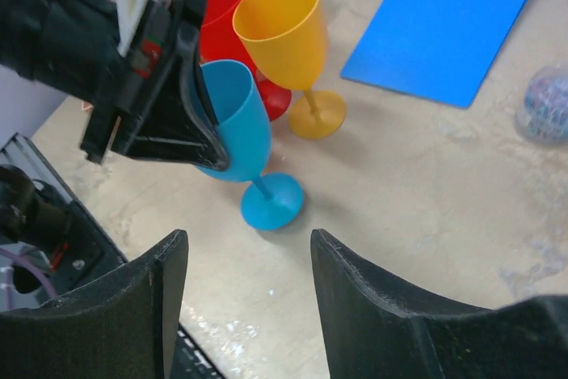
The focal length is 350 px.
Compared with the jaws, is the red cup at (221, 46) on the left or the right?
Pretty sure it's left.

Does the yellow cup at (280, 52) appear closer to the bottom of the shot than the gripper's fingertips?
No.

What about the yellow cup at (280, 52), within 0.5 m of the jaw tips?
Yes.

